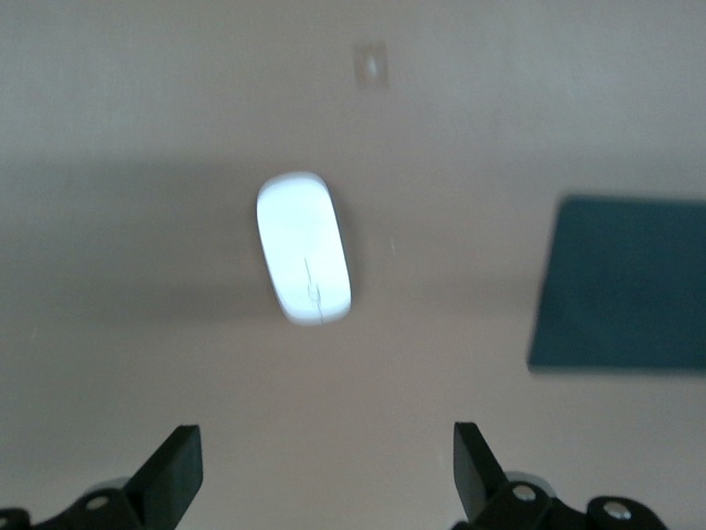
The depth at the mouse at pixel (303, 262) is 33.6 centimeters.
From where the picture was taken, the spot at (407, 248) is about 34.4 centimeters away.
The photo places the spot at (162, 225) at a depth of 32.9 centimeters.
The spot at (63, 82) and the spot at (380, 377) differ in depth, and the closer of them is the spot at (63, 82).
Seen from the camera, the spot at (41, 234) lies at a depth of 32.8 centimeters.
